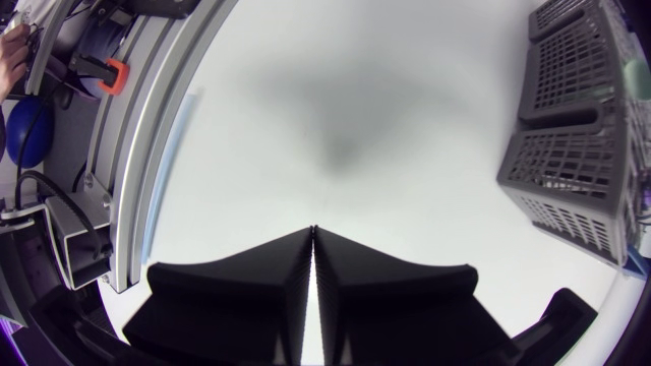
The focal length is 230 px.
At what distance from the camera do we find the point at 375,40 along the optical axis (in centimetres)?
14.9

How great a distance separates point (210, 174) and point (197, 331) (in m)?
0.155

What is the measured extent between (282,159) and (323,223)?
5.4cm

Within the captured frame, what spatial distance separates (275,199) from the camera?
0.541 ft

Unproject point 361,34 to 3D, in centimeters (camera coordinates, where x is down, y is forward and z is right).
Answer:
(-10.4, 15.0, 3.4)

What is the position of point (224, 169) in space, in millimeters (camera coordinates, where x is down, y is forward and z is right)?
(-2, 168, -70)

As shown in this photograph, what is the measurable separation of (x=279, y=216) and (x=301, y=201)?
0.020 m

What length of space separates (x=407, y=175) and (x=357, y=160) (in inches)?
1.46

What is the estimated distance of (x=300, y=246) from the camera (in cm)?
7.4

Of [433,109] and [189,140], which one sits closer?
[433,109]

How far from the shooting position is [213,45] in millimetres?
163

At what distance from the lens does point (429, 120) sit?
0.149 metres

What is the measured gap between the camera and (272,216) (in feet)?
0.544

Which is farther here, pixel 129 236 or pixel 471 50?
pixel 129 236

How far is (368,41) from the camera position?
0.150m

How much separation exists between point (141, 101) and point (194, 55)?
0.186ft

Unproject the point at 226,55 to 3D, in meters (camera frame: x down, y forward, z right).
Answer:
(-0.095, 0.162, -0.073)

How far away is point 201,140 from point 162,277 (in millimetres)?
153

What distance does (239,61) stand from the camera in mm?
161

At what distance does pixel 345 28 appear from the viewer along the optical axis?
151 millimetres
